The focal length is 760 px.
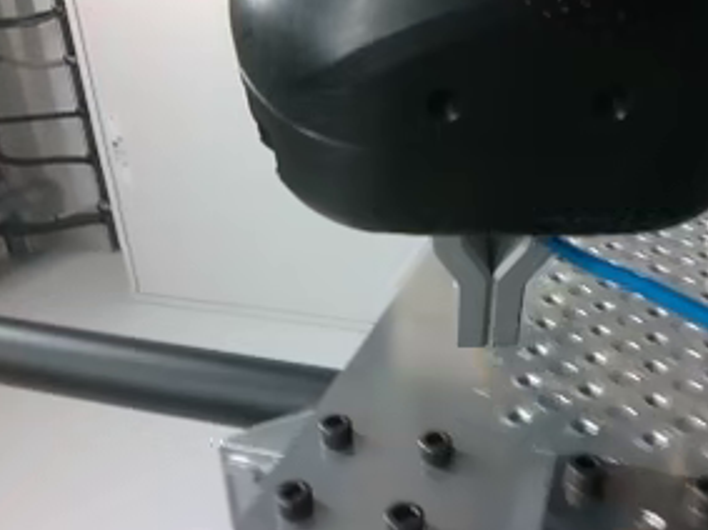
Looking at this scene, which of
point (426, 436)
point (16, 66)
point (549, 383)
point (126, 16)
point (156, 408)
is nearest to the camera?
point (426, 436)

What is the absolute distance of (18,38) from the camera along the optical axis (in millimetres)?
1864

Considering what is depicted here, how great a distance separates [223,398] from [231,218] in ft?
4.406

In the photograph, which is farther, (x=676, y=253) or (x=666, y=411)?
(x=676, y=253)

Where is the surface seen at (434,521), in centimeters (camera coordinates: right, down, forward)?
(2.0, 6.6, 19.2)

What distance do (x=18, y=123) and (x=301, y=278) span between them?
83.5 cm

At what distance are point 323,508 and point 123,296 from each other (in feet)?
5.640

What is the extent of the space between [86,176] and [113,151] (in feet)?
1.166

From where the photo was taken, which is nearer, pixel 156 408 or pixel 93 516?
pixel 156 408

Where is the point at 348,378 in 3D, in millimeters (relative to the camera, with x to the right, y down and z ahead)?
(-2, 38, 254)

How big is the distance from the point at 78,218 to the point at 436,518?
6.461 ft

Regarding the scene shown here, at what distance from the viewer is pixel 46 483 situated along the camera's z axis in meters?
1.277

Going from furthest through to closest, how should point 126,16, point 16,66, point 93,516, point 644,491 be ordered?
point 16,66 > point 126,16 > point 93,516 > point 644,491

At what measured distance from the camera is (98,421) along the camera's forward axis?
4.629 ft

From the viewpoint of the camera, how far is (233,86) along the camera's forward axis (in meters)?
1.485

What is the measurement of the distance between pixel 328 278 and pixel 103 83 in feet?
1.938

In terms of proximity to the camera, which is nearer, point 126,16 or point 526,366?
point 526,366

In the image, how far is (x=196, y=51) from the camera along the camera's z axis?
4.865 ft

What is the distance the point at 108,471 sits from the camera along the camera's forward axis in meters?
1.288

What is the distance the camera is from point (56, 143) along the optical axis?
1.963m

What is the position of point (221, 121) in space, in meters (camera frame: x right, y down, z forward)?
(-0.256, -0.280, 1.530)

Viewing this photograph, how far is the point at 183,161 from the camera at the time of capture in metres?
1.607

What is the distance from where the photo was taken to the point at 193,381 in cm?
31.4
